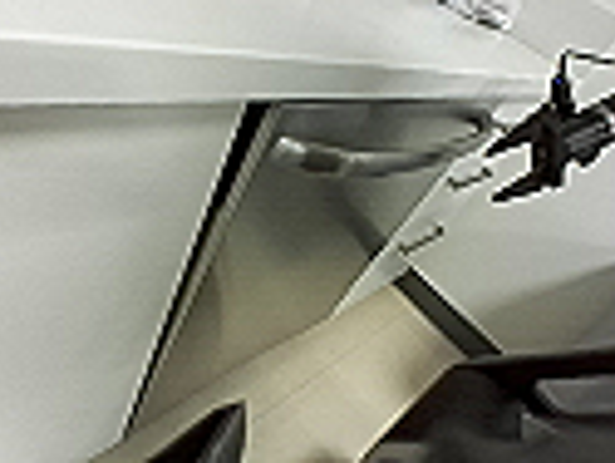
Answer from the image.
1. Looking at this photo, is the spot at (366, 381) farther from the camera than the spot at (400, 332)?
no
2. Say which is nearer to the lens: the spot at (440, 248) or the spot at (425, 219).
spot at (425, 219)
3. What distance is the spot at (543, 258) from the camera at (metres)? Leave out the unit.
1.32
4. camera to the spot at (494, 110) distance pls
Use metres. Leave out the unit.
0.82
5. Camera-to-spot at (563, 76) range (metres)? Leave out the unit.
0.62
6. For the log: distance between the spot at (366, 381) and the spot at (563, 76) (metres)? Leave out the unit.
0.96
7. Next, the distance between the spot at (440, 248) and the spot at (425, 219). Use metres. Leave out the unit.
0.36
